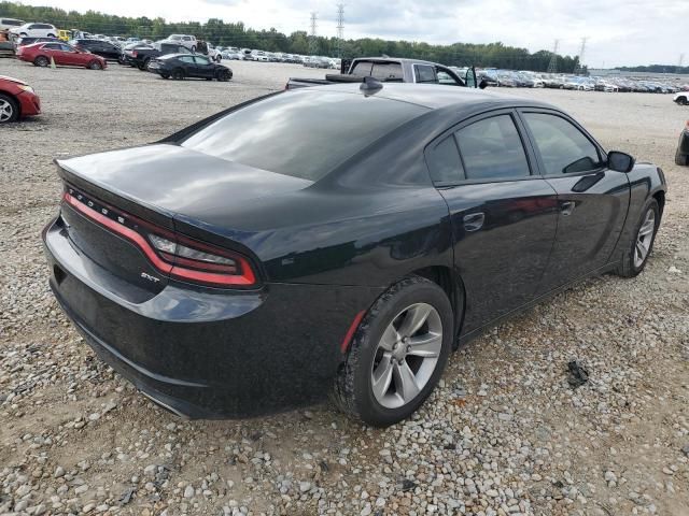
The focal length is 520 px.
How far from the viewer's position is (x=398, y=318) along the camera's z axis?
8.21 ft

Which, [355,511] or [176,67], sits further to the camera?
[176,67]

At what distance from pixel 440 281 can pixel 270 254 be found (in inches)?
43.6

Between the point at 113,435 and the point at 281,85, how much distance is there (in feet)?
87.3

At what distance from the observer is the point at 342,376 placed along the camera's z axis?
2.31 meters

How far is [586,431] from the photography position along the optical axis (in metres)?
2.68

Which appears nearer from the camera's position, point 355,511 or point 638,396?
point 355,511

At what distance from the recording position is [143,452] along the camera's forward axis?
2.35 meters

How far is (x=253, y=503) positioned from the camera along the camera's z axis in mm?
2133

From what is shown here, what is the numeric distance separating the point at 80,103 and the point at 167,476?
1451cm

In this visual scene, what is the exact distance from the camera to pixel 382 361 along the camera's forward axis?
2.49m

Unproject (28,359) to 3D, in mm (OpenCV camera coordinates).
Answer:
(-1802, 580, 2947)

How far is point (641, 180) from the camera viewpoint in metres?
4.17

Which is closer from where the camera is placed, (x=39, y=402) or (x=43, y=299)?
(x=39, y=402)

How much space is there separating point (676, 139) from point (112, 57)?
34836 mm

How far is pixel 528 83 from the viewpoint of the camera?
179ft

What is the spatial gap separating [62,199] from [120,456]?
1322mm

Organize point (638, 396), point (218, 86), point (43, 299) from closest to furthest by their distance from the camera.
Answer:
point (638, 396) < point (43, 299) < point (218, 86)

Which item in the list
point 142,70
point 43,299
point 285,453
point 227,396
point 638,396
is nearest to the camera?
point 227,396

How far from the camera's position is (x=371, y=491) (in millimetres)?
2238

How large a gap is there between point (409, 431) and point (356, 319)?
769 mm

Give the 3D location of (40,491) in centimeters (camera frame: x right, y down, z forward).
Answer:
(-124, 96, 211)

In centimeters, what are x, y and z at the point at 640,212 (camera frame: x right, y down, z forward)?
(244, -38, 427)
